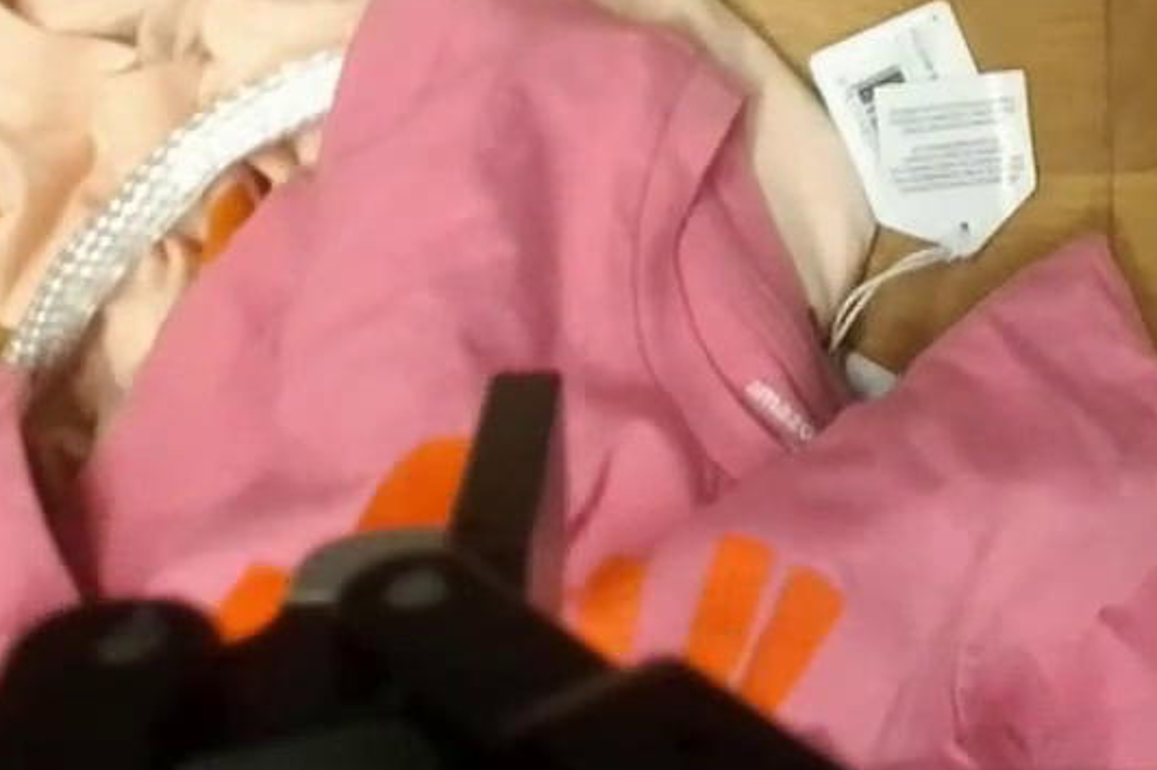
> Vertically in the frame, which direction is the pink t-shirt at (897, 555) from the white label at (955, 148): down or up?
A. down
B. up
A. down
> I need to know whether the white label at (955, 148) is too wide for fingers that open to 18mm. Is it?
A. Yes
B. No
A. Yes
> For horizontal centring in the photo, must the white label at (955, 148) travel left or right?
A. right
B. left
B. left
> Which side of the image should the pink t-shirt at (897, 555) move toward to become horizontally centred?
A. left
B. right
A. left
